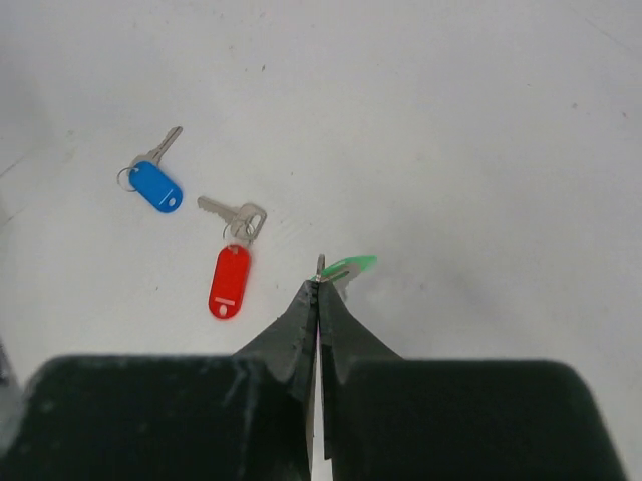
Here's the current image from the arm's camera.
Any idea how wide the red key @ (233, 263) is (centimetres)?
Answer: 2.1 centimetres
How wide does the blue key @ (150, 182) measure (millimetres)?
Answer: 21 millimetres
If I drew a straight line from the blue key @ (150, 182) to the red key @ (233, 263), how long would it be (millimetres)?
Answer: 91 millimetres
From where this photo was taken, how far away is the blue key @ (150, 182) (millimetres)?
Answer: 277 millimetres
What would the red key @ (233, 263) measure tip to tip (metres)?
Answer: 0.047 metres
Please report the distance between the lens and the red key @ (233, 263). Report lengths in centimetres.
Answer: 24.8 centimetres
